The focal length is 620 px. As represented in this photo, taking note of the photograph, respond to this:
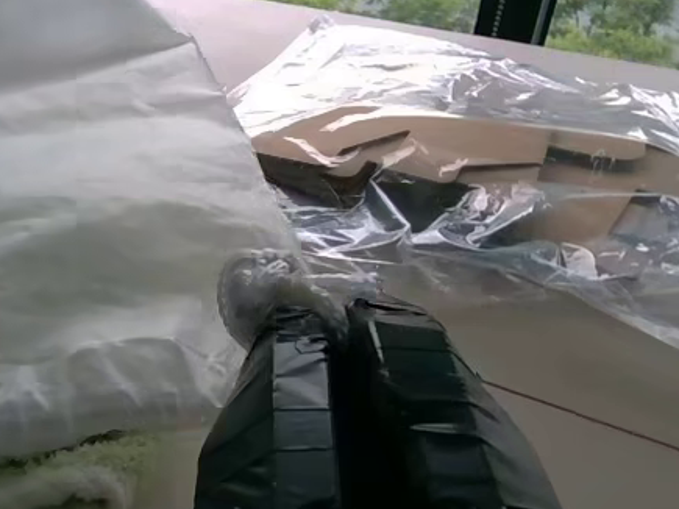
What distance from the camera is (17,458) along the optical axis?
103 millimetres

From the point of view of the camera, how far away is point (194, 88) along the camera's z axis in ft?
0.615

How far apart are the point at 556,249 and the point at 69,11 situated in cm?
20.3

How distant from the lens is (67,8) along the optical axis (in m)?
0.223

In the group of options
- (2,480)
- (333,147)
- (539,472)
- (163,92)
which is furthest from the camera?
(333,147)

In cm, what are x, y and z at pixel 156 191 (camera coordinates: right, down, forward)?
(-4.0, -1.4, 13.2)

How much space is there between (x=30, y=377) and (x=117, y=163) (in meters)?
0.064

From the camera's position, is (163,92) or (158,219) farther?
(163,92)

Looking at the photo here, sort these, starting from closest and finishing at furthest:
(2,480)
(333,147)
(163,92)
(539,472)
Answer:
(539,472) < (2,480) < (163,92) < (333,147)

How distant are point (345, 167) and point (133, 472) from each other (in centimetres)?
17.6

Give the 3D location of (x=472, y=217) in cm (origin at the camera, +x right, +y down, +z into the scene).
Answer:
(5.1, -1.4, 24.7)

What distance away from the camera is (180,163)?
146mm

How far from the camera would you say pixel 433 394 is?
68mm

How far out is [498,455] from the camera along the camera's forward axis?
0.064 metres

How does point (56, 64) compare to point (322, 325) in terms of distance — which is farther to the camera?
point (56, 64)

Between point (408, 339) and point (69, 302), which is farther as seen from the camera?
point (69, 302)

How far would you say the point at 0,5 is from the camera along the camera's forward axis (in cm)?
22.0

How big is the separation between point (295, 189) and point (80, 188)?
0.142m

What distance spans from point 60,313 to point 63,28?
0.154 meters

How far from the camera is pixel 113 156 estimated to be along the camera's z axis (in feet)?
0.494

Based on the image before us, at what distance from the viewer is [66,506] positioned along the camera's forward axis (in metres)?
0.113

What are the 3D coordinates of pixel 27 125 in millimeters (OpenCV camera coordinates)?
(-94, -39, 177)

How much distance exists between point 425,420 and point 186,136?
118 mm
